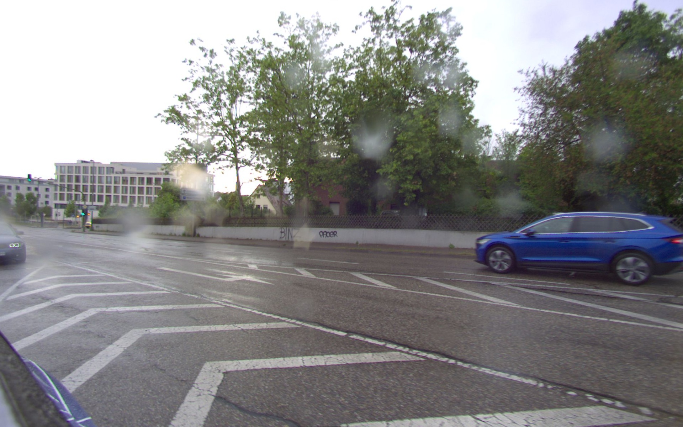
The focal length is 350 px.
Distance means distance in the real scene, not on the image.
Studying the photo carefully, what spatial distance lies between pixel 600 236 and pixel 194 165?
78.4 ft

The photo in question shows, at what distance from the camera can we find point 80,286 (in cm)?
786

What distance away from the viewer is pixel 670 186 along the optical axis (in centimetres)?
1181

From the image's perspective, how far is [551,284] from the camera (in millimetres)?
8742

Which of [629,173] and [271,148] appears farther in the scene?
[271,148]

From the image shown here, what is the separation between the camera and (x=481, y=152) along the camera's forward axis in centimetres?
1778

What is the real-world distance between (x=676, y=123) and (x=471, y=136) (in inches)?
307

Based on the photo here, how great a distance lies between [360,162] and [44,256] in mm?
14808

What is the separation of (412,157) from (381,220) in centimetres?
555

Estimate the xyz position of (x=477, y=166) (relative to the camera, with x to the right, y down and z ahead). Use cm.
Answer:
(665, -210, 1671)

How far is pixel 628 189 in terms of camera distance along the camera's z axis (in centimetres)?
1267

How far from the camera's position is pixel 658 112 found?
1204cm

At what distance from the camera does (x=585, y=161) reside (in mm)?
13089

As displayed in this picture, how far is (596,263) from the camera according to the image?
8.16 metres

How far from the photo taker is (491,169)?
57.4 ft

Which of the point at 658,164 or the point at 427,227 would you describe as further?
the point at 427,227

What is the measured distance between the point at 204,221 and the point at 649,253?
3126 centimetres

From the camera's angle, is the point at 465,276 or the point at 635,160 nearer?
the point at 465,276

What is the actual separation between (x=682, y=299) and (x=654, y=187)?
6.60m

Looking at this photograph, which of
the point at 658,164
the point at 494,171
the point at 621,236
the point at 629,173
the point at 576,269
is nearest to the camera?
the point at 621,236

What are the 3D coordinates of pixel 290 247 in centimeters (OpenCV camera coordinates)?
(-245, 186, 1921)

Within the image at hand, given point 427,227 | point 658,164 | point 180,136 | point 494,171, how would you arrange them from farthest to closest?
point 180,136 > point 427,227 > point 494,171 > point 658,164

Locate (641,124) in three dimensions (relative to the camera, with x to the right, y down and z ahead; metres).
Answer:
(9.59, -2.68, 11.14)
